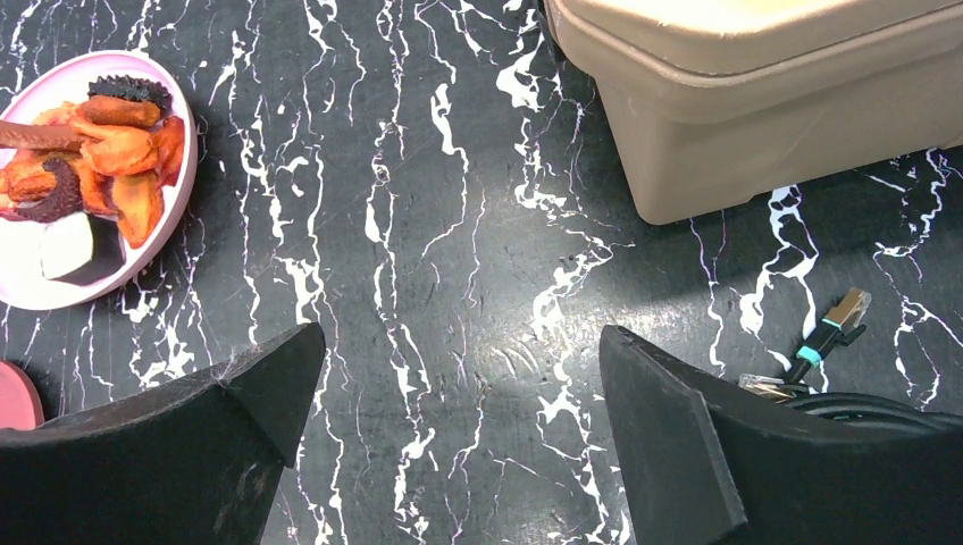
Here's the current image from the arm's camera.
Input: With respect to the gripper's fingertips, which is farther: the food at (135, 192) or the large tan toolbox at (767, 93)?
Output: food
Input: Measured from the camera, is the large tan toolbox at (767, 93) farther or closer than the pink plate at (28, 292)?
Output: closer
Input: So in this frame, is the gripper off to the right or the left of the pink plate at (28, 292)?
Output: right
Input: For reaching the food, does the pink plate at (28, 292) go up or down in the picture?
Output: up
